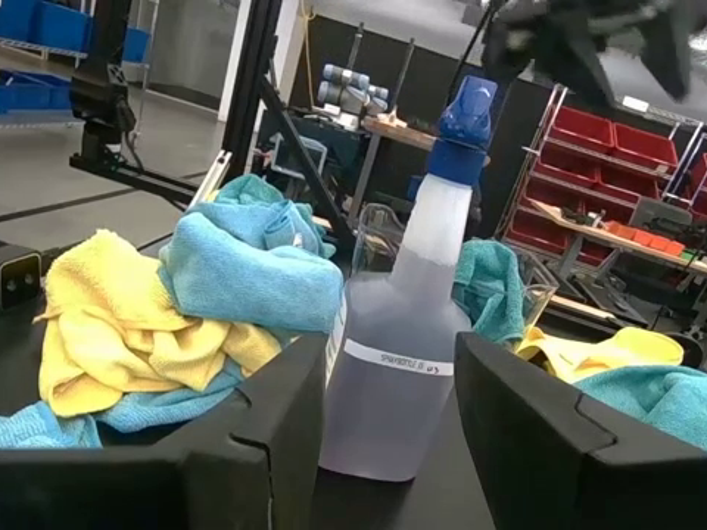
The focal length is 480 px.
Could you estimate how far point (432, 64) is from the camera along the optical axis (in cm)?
462.1

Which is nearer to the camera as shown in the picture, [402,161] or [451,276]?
[451,276]

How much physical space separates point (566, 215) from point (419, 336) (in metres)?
3.234

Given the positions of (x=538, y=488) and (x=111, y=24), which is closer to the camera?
(x=538, y=488)

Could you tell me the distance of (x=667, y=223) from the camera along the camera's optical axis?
3343 millimetres

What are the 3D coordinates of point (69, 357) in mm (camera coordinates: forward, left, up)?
(319, 192, -62)

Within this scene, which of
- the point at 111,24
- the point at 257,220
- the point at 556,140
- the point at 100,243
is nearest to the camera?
the point at 100,243

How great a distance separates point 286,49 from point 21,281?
4.809m

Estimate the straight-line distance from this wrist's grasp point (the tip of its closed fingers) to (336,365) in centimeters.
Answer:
20.9

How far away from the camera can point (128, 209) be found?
3245 mm

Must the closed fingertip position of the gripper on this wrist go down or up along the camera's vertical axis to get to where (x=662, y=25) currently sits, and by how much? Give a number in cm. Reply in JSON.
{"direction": "up", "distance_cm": 20.6}

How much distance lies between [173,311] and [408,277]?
0.178m

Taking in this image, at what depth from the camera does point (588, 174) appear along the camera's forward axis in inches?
162.86

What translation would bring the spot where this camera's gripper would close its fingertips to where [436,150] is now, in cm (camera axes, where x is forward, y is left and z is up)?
(17.7, -4.0, 8.7)

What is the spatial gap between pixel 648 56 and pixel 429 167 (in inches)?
9.59

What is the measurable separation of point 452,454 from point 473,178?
23.5 cm

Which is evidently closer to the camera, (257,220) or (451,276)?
(451,276)

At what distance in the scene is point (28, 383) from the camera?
0.326 metres

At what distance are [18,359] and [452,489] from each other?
1.099ft

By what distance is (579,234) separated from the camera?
3190 millimetres

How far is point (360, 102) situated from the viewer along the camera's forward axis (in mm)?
2880

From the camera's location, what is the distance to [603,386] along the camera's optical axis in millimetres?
447

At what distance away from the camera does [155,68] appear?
548.7 cm

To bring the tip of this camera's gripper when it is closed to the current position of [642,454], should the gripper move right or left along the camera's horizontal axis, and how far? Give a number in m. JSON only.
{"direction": "right", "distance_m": 0.025}

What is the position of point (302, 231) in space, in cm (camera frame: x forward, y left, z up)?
(63.2, 6.7, 4.4)

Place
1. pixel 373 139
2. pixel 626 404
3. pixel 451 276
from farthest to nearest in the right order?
pixel 373 139
pixel 626 404
pixel 451 276

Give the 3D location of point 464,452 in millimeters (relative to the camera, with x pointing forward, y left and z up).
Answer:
(401, -94, -158)
